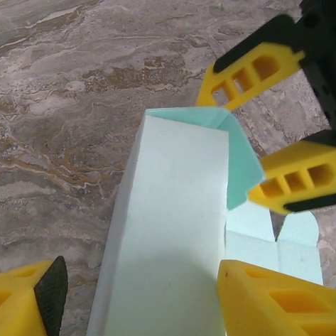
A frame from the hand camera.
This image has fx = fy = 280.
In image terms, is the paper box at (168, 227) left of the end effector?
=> Nope
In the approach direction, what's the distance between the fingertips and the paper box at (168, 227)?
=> 1.4 centimeters
